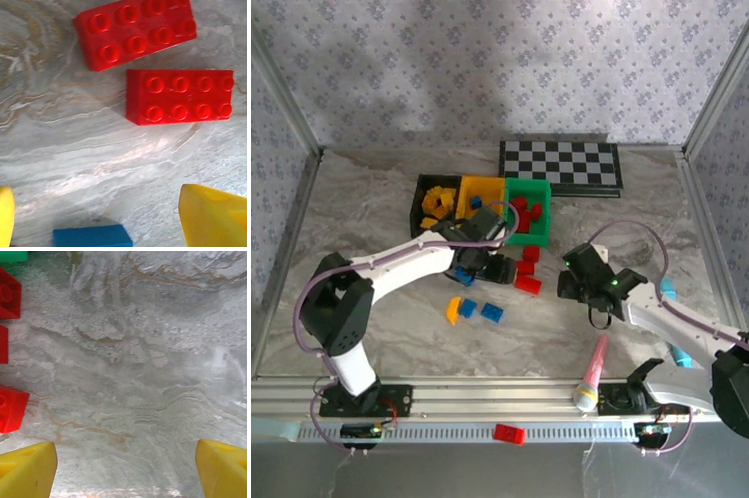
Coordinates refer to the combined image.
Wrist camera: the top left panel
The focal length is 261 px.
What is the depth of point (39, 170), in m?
0.156
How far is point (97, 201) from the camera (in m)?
0.170
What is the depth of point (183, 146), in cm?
18.0
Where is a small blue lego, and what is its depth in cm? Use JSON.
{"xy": [92, 244], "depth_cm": 15.5}
